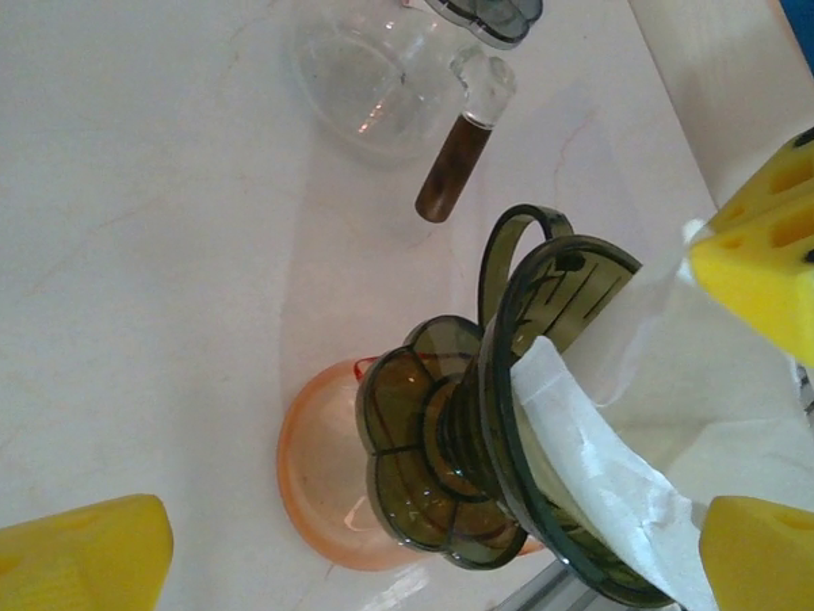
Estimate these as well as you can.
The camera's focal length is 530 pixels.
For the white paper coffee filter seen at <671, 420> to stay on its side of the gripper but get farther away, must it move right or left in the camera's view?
right
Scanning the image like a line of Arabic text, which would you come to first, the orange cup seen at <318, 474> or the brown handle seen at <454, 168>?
the brown handle
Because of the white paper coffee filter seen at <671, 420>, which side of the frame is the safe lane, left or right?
left
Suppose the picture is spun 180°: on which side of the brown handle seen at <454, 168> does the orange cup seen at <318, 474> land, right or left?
right
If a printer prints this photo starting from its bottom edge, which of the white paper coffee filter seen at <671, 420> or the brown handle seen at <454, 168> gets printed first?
the white paper coffee filter
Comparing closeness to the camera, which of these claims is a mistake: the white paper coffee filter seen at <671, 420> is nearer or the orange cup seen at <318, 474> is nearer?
the orange cup is nearer
